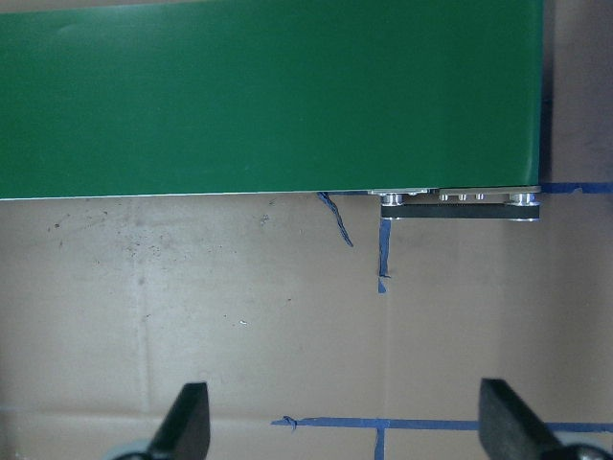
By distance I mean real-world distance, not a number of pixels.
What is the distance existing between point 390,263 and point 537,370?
182mm

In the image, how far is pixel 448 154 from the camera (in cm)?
35.1

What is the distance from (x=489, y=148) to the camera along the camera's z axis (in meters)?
0.348

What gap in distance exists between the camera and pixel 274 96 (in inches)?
13.96

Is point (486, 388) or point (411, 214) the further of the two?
point (411, 214)

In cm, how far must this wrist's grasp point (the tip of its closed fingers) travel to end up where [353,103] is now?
24.9

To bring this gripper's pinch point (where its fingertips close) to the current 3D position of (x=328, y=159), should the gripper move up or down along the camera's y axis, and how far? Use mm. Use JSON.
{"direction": "up", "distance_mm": 114}

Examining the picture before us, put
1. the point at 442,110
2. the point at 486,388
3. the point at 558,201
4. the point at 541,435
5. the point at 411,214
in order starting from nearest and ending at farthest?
1. the point at 541,435
2. the point at 486,388
3. the point at 442,110
4. the point at 411,214
5. the point at 558,201

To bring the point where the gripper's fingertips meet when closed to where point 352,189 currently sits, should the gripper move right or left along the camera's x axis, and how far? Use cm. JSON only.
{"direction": "right", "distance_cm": 2.4}

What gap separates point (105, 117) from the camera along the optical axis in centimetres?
36.5

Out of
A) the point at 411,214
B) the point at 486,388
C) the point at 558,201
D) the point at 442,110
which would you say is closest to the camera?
the point at 486,388

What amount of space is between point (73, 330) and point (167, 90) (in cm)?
27.5

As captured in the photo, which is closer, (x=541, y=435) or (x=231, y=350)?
(x=541, y=435)

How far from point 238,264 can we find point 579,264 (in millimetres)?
330

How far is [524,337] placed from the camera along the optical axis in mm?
437

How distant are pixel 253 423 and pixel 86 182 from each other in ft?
0.949

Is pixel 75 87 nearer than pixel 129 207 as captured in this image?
Yes

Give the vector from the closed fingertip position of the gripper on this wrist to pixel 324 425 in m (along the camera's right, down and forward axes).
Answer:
(0.005, 0.145, 0.302)

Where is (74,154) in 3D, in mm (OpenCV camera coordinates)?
(-195, -63, 370)

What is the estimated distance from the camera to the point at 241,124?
0.359 metres

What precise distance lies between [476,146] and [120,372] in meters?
0.411

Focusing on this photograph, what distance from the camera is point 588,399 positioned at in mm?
441

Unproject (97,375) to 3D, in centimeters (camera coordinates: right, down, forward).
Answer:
(-22.3, 15.3, 47.0)

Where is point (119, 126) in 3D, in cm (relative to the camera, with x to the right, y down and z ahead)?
(-15.5, -8.5, 36.5)

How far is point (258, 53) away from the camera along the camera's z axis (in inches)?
13.83

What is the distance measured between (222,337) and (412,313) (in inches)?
7.61

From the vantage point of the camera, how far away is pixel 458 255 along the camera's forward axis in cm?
43.1
